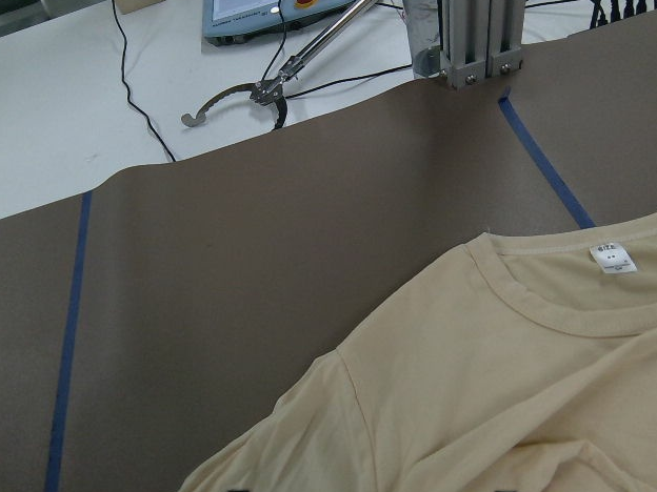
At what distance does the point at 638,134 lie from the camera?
14.94 inches

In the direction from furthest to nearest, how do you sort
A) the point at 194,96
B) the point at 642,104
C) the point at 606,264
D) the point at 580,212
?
the point at 194,96
the point at 642,104
the point at 580,212
the point at 606,264

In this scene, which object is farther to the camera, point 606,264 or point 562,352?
point 606,264

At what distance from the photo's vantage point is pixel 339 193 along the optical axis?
1.353 feet

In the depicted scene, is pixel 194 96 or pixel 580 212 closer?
pixel 580 212

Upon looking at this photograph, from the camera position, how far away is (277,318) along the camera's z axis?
35.8 cm

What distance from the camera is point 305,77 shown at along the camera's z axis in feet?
2.271

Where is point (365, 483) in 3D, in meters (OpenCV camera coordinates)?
(0.022, 0.137, 0.281)

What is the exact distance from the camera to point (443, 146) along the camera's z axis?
0.417 metres

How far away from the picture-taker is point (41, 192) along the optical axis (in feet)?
2.206

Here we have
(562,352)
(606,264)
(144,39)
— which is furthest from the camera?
(144,39)

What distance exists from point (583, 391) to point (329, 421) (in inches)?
5.98

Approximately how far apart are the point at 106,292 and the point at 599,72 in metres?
0.466

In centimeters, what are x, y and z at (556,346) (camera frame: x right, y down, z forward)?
(14.1, 6.2, 30.2)

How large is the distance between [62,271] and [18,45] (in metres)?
0.761

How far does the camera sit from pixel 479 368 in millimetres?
304

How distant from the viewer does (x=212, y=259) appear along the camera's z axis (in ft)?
1.320

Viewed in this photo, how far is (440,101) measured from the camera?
448mm

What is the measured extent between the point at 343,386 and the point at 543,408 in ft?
0.391

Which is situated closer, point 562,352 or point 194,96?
point 562,352

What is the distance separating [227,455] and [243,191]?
22.4cm

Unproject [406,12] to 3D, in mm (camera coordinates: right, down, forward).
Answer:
(76, -227, 471)

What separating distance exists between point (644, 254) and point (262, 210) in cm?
28.7
